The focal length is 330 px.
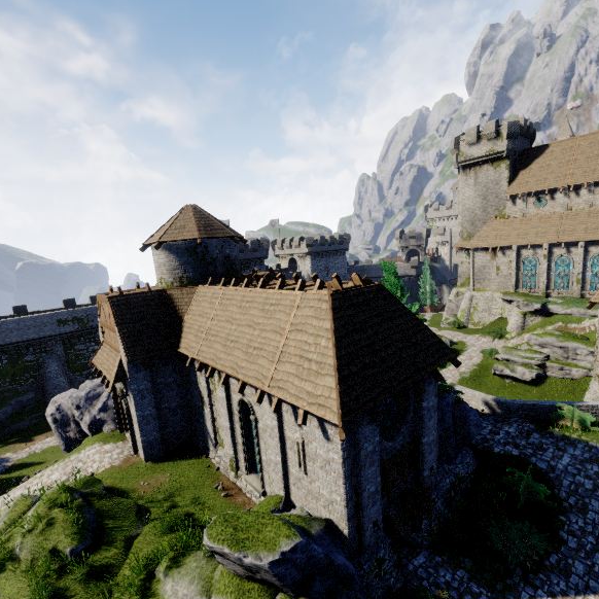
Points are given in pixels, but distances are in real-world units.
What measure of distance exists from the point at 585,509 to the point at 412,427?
8.43 m

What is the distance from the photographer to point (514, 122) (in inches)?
1581

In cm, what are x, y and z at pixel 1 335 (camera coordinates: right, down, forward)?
(-3187, 385, 3428)

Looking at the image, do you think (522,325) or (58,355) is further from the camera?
(58,355)

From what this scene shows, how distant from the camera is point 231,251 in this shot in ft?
68.5

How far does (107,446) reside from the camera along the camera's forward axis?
783 inches

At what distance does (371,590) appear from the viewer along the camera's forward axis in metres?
10.4

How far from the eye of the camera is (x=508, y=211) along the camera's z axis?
42316 mm

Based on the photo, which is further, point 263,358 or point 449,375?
point 449,375

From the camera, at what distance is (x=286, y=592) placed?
8.97 m

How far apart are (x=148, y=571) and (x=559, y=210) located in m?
48.3

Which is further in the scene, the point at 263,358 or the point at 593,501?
the point at 593,501

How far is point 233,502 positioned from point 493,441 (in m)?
13.6

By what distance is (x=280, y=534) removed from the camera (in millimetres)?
8745

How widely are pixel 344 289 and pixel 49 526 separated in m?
14.1

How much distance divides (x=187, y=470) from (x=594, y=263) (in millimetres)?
42330

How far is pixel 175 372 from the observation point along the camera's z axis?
60.6 ft

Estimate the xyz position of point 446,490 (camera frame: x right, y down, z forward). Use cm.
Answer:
(623, 818, 1393)

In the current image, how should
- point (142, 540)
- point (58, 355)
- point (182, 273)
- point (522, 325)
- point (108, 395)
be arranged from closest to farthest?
point (142, 540) < point (182, 273) < point (108, 395) < point (522, 325) < point (58, 355)

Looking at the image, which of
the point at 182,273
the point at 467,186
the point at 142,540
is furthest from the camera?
the point at 467,186

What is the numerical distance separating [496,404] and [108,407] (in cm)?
2551

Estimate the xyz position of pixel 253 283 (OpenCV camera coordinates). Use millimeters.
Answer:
(-2546, -836, 18018)

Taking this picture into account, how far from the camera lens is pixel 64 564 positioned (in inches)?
430
